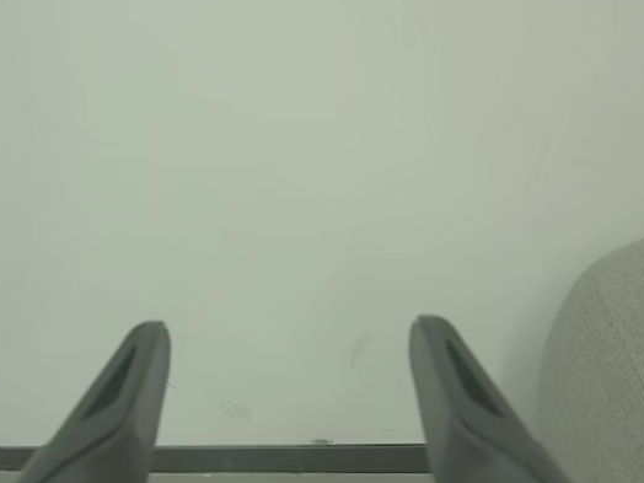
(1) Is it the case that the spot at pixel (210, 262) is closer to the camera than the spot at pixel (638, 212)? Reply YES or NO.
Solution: NO
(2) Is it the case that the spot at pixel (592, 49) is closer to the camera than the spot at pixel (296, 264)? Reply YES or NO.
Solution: YES
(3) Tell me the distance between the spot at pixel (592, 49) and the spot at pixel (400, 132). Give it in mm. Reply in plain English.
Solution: Around 153 mm.
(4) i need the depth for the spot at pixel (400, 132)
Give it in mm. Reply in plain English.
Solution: It's 548 mm away.
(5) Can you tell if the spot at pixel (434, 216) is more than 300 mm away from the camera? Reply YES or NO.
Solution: YES
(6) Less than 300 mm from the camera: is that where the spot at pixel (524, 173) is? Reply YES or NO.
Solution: NO
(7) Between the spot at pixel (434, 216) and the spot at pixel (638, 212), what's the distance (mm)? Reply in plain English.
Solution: The distance is about 166 mm.
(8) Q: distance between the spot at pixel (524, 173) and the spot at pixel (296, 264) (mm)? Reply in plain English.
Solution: Roughly 225 mm.
